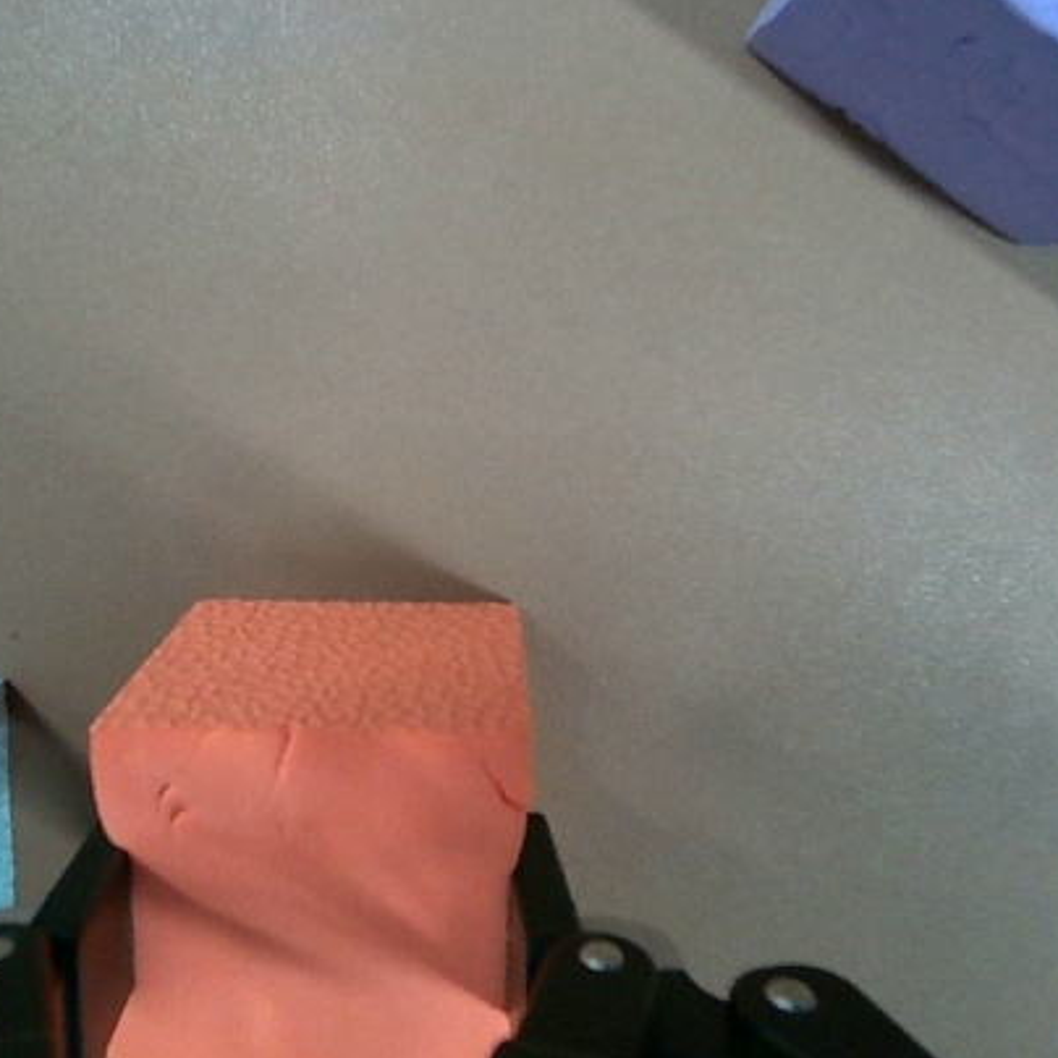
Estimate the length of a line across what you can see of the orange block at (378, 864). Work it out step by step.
Real size ≈ 5.2 cm
Edges: (134, 864), (511, 864)
Apparent size = 511 - 134 = 377 px
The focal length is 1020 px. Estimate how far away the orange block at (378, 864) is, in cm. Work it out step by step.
Depth = focal length * real size / apparent size = 1020 * 5.2 / 377 = 14.1 cm
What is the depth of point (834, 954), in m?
0.20
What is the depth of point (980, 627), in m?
0.18
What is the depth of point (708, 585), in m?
0.18
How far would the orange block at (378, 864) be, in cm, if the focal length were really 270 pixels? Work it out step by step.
Depth = focal length * real size / apparent size = 270 * 5.2 / 377 = 3.7 cm
